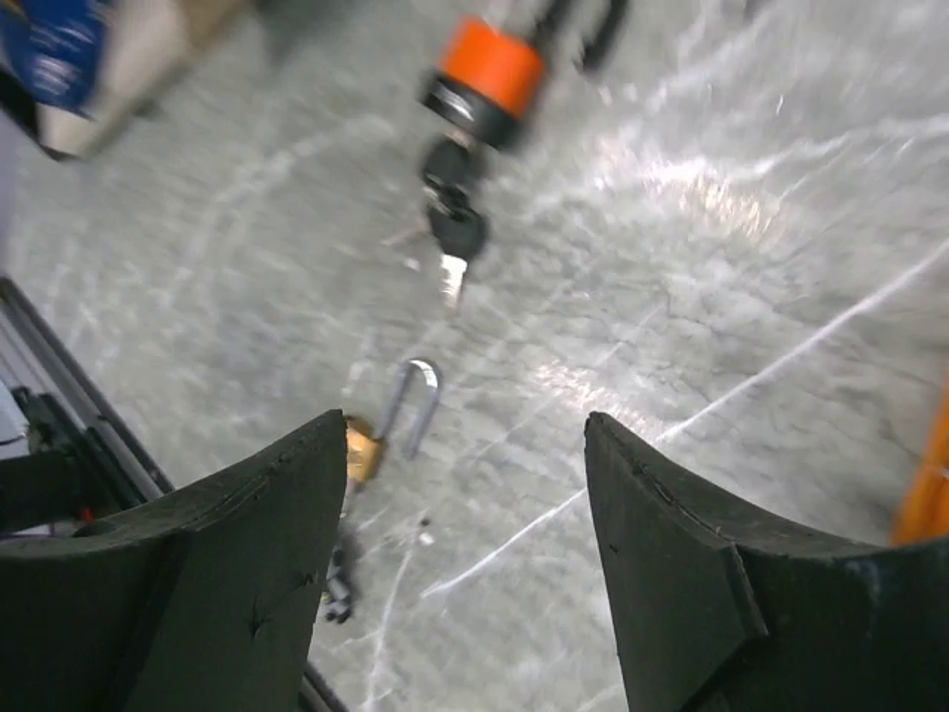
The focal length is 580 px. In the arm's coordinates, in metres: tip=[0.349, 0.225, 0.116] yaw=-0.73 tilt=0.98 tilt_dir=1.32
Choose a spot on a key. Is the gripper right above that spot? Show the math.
Key: pixel (460, 229)
Spot straight below the gripper: (626, 387)
Gap right in the picture: about -0.077 m
Gap up in the picture: about 0.069 m
Picture right, in the arm's axes = (cos(yaw), sin(yaw)) = (cos(-0.73), sin(-0.73)) = (0.745, -0.667)
Picture up, in the arm's axes = (-sin(yaw), cos(yaw)) = (0.667, 0.745)
Move = gap right * picture right + gap up * picture up = -0.077 * (0.745, -0.667) + 0.069 * (0.667, 0.745) = (-0.011, 0.103) m
New position = tip + move = (0.349, 0.225) + (-0.011, 0.103) = (0.338, 0.328) m
Distance to move = sqrt((-0.011)^2 + 0.103^2) = 0.104 m
Lined up (within 0.02 m)? 0.104 >= 0.02, so no
